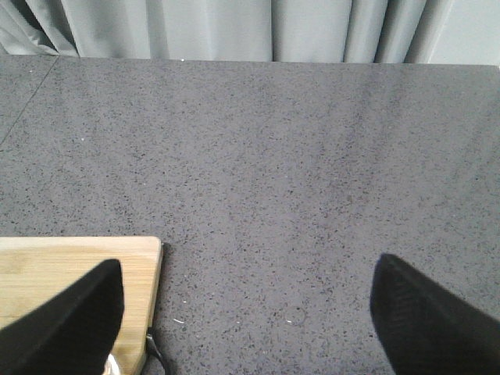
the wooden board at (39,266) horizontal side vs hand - left
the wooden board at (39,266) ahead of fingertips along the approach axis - 181 mm
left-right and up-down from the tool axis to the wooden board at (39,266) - left 176 mm / down 110 mm
